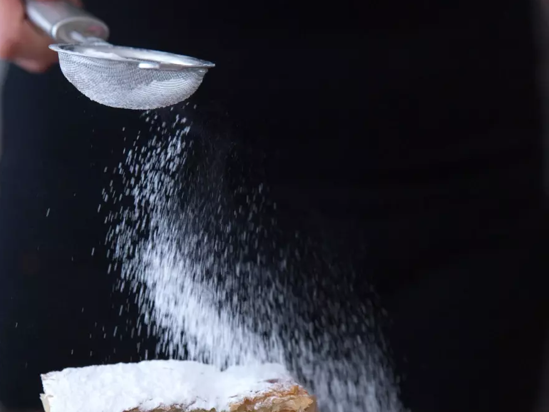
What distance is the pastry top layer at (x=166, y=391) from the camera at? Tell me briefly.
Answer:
The depth is 80.6 cm.
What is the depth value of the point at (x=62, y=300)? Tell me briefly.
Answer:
Roughly 84.2 cm from the viewpoint.
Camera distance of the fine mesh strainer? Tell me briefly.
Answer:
The depth is 81.5 cm.
